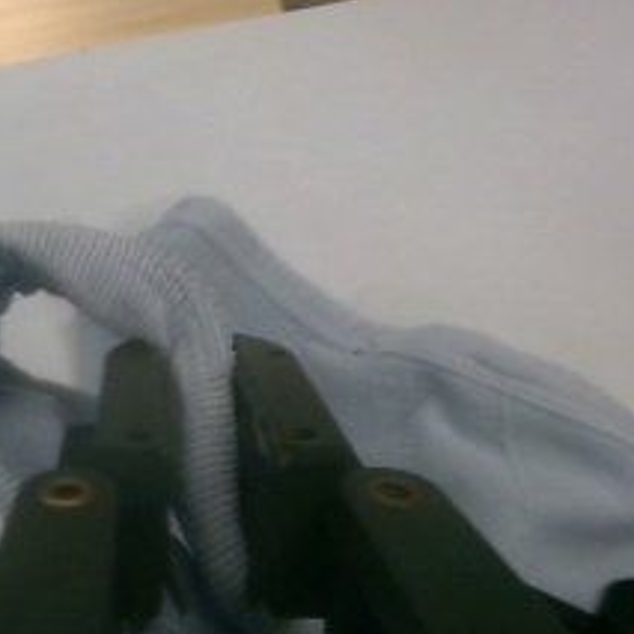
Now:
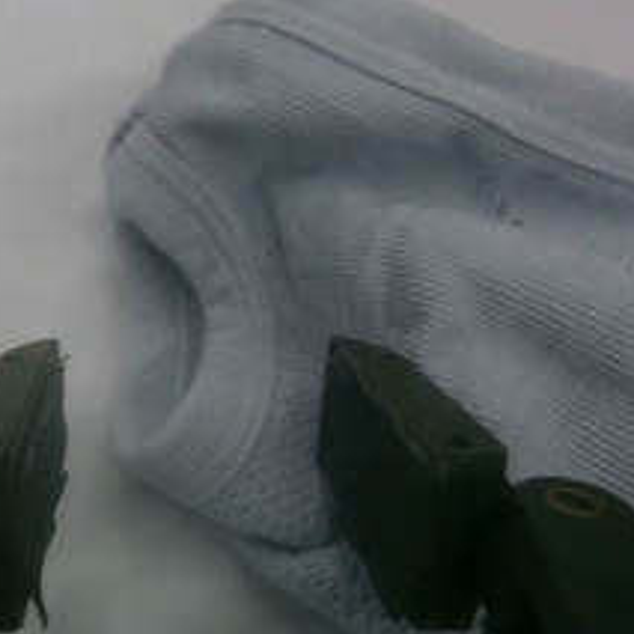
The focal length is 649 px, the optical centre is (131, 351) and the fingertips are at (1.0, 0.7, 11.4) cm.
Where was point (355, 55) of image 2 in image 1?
[235, 262]
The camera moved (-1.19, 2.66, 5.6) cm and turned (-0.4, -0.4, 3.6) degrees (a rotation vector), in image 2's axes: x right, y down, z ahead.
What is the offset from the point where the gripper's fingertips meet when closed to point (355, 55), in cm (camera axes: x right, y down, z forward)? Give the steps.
In image 1: (235, 262)
Lens distortion: small
Without the rotation = (235, 262) rotated by (0.4, 0.4, -3.6) degrees = (234, 251)
Disparity in y = 251 - 55 = 196 px
Pixels from centre = 251 - 351 = -100 px
Depth = (focal length * move down - pixels from centre * move ahead) / disparity = (649 * 2.66 - (-100) * 5.6) / 196 = (1726.34 - (-560)) / 196 = 2286.34 / 196 = 11.7 cm
Right of the camera = (x - centre x) * depth / focal length = (355 - 131) * 11.7 / 649 = 4.0 cm
Down from the camera = (y - centre y) * depth / focal length = (55 - 351) * 11.7 / 649 = -5.3 cm
From the fingertips = (right, down, depth) - fingertips = (4.0, -5.3, 11.7) - (1.0, 0.7, 11.4) = (3.0, -6.0, 0.3) cm
Between the fingers? no
